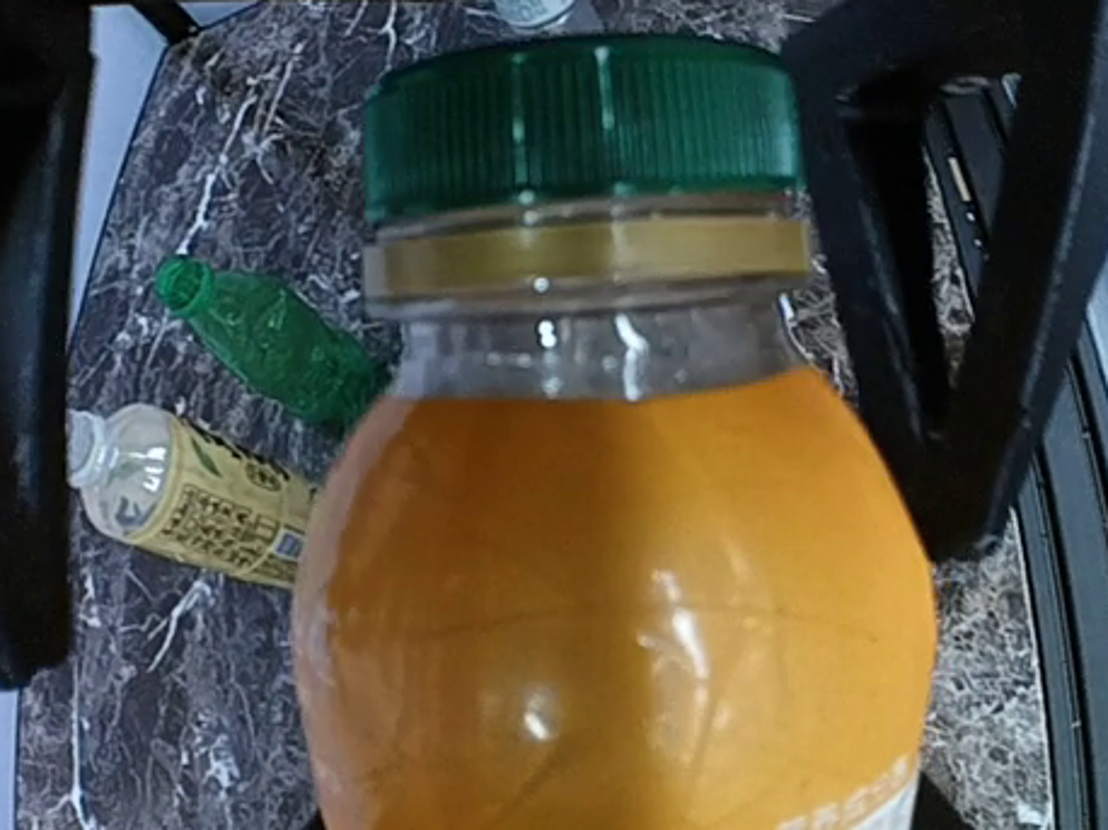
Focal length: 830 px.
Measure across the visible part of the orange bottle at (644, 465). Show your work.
Physical size: about 4.3 cm
Opposite edges: (337, 465), (881, 465)
Size in pixels = 881 - 337 = 544 px
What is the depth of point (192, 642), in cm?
46.5
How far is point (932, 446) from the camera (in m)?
0.089
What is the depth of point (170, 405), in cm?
55.9
